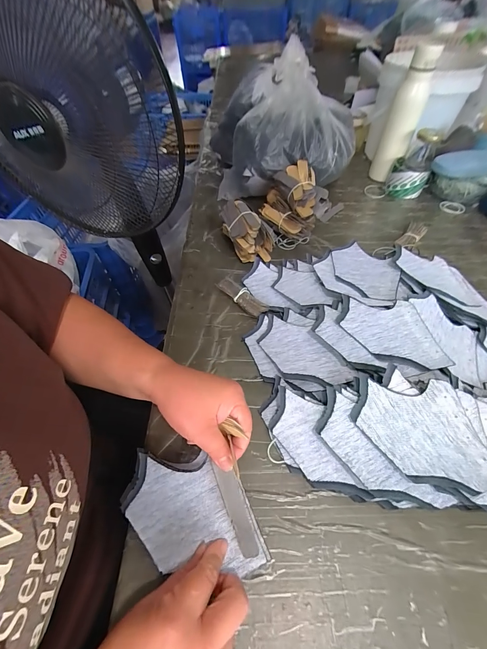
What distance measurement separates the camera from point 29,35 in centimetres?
30.6

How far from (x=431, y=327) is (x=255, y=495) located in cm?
31.3

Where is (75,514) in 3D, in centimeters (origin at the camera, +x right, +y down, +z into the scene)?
(-13.9, 15.8, 23.0)

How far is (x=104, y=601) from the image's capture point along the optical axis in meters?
0.278

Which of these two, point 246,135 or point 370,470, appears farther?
point 246,135

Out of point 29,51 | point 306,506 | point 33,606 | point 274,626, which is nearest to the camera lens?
point 33,606

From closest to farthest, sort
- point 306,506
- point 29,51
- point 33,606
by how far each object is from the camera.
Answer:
point 33,606 → point 306,506 → point 29,51

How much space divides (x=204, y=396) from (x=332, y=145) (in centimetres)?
55.3

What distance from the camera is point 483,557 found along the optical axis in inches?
10.08

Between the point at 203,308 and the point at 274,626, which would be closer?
the point at 274,626

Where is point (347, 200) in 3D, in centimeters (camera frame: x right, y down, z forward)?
(24.1, -28.9, 64.6)

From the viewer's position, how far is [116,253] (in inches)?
33.58

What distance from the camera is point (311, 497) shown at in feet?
0.945

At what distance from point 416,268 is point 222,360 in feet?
1.087

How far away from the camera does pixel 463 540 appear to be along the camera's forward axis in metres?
0.264

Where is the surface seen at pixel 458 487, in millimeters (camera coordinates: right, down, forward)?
(196, 149, 254)

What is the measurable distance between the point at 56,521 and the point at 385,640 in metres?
0.279

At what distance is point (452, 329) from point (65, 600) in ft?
1.801

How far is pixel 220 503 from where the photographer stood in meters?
0.278

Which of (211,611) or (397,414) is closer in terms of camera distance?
(211,611)

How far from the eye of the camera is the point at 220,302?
1.480 feet

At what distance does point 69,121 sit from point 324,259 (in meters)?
0.434

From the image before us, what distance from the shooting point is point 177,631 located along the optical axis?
0.593 ft
